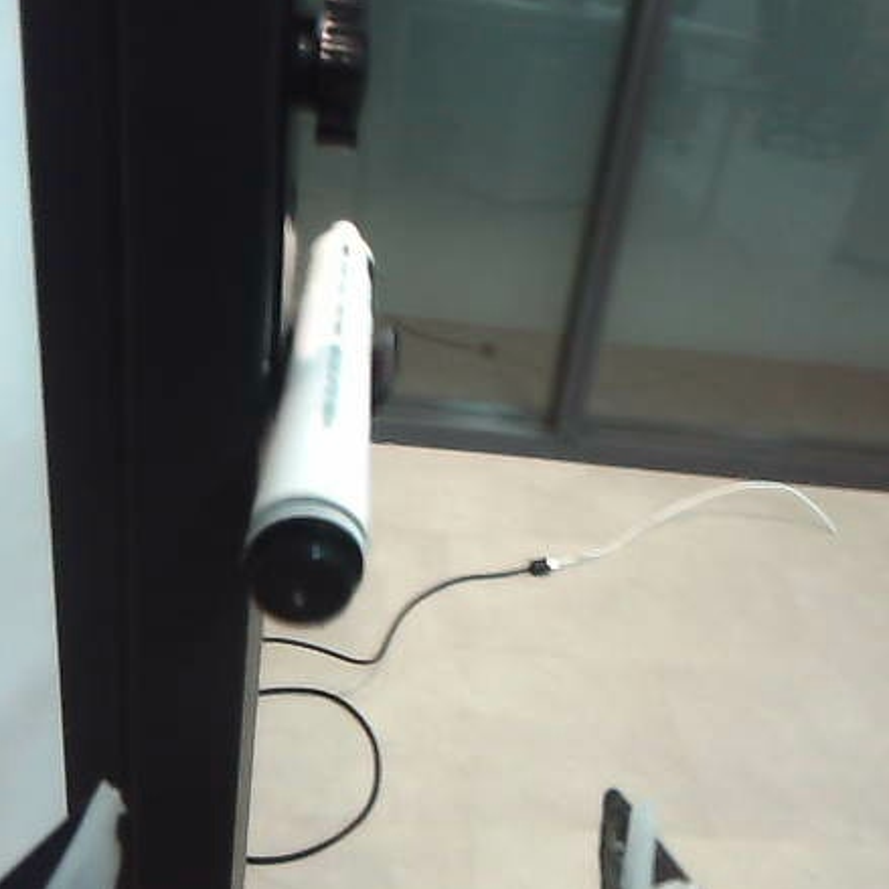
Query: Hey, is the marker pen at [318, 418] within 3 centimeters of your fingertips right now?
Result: nope
